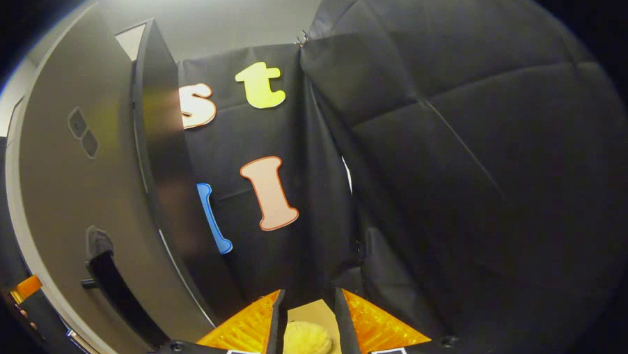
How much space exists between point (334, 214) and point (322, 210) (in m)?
0.049

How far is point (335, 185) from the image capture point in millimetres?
840

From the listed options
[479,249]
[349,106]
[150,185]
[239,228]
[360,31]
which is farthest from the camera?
[239,228]

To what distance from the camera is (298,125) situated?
2.854 ft

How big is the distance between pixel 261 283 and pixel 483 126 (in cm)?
87.7

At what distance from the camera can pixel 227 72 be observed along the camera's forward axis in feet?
2.597

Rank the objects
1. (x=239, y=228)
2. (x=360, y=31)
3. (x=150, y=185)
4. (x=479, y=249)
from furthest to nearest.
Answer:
1. (x=239, y=228)
2. (x=360, y=31)
3. (x=479, y=249)
4. (x=150, y=185)

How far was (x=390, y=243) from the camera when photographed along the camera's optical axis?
72.8 centimetres

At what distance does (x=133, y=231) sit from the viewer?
205 mm

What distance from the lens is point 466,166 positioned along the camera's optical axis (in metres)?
0.335

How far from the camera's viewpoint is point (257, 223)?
776 millimetres

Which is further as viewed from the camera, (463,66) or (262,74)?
(262,74)

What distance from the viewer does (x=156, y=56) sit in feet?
1.007

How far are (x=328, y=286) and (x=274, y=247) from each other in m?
0.317

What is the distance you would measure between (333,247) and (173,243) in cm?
68.6

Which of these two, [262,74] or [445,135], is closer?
[445,135]

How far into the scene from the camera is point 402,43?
365 mm

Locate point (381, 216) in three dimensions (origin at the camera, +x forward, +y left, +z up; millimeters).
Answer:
(698, -224, -143)

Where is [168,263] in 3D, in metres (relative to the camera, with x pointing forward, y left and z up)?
(0.251, 0.211, -0.135)

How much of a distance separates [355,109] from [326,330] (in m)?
0.740

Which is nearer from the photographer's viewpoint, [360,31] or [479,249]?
[479,249]

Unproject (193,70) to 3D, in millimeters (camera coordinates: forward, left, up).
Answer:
(737, 488, 521)

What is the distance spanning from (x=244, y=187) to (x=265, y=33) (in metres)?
0.882
